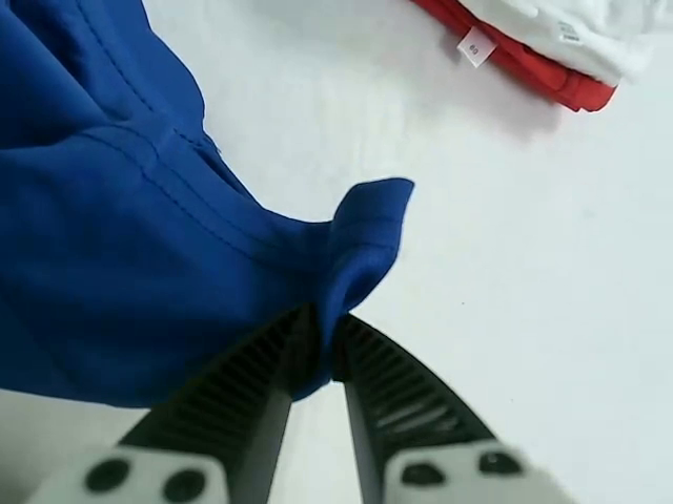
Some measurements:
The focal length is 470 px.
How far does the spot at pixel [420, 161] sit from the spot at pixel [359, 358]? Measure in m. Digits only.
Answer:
0.133
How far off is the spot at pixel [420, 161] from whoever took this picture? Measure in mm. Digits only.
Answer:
222
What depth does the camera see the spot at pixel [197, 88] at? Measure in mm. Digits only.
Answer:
181
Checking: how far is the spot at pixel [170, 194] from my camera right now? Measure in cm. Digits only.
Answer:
15.0
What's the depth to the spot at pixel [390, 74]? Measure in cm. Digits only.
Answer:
21.9
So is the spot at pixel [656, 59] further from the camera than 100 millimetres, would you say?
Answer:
Yes
